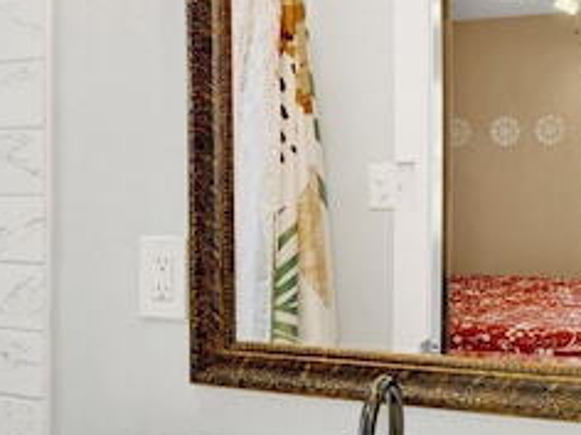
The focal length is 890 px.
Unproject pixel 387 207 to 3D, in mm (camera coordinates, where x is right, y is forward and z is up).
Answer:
(133, 1284, 15)

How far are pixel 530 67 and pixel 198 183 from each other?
0.50 metres

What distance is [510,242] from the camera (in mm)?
1215

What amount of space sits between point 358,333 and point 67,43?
668 mm

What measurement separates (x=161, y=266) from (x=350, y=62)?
432mm

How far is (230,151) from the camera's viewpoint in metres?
1.36

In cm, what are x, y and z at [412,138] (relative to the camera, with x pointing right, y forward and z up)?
(17, 126, 11)

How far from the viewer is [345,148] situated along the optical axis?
51.3 inches

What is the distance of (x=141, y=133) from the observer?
4.62 ft

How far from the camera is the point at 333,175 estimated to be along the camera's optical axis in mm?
1312

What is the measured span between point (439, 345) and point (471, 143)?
0.28m

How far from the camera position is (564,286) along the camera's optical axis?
3.93ft

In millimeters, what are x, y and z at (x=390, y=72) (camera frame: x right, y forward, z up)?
(137, 1274, 206)

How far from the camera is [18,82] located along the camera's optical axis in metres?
1.47

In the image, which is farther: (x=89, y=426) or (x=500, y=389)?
(x=89, y=426)

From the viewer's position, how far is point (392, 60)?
127 centimetres

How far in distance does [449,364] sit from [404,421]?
103 millimetres

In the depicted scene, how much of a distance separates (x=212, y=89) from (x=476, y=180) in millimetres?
414

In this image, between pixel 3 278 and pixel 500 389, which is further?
pixel 3 278

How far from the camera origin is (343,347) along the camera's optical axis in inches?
51.3
